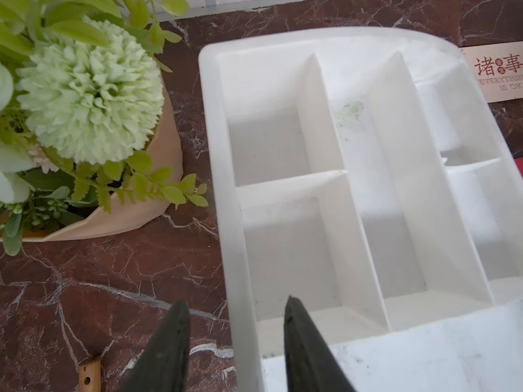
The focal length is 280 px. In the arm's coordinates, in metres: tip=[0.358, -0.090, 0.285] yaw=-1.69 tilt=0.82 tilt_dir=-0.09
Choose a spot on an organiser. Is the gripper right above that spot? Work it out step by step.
Organiser: at (378, 215)
Going straight down, the gripper lands at: (237, 308)
Error right in the picture ~ 0.085 m
Error up in the picture ~ 0.040 m
Picture right, in the arm's axes = (cos(yaw), sin(yaw)) = (cos(-1.69), sin(-1.69)) = (-0.119, -0.993)
Picture up, in the arm's axes = (-sin(yaw), cos(yaw)) = (0.993, -0.119)
Move = error right * picture right + error up * picture up = 0.085 * (-0.119, -0.993) + 0.040 * (0.993, -0.119) = (0.030, -0.089) m
New position = tip + move = (0.358, -0.090) + (0.030, -0.089) = (0.388, -0.179) m
Length of the move = sqrt(0.030**2 + (-0.089)**2) = 0.094 m
Lined up (within 0.02 m)? 0.094 >= 0.02, so no
